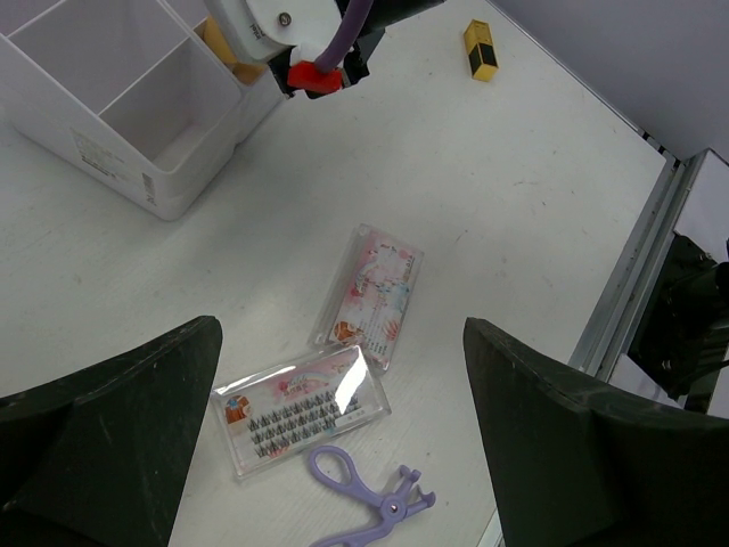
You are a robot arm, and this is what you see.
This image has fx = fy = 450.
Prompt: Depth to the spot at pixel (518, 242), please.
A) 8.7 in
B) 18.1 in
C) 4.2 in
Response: B

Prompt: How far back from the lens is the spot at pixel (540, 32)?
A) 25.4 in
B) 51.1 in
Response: A

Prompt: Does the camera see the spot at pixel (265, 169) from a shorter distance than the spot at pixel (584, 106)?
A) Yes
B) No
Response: A

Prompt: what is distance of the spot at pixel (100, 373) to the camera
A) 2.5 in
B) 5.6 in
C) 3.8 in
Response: C

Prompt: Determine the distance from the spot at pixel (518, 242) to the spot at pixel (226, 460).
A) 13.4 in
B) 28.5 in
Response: A

